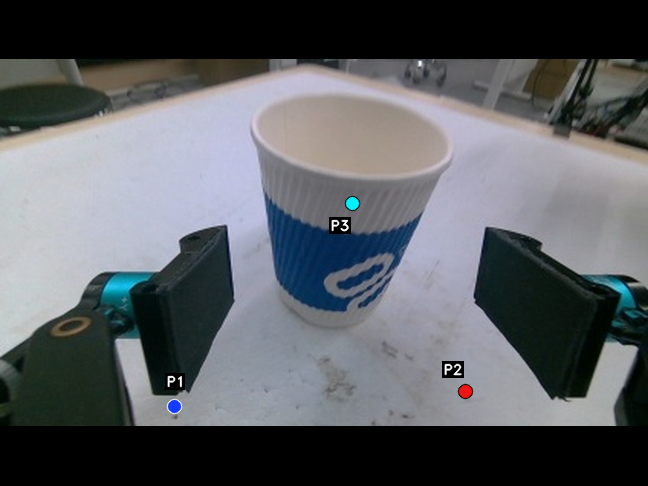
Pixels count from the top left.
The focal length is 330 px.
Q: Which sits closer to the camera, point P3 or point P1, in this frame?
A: point P3
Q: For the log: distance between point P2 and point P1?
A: 123 millimeters
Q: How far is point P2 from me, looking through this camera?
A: 146 millimeters
